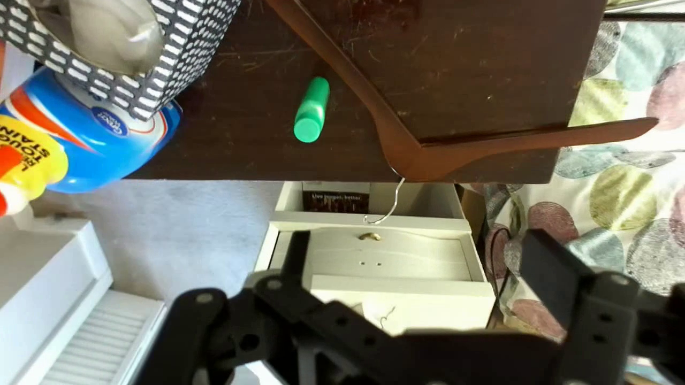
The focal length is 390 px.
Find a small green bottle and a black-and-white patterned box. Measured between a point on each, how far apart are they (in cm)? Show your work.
Small green bottle: pixel (310, 118), depth ≈ 32.6 cm
Black-and-white patterned box: pixel (193, 20), depth ≈ 25.7 cm
Offset in the image plane ≈ 8.6 cm
Depth offset = 32.6 − 25.7 = 6.9 cm
Straight-line distance = √(offset in the image plane² + depth offset²) = √(8.6² + 6.9²) = 11.0 cm
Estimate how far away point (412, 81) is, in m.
0.405
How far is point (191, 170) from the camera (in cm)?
47.3
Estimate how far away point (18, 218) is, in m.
1.485
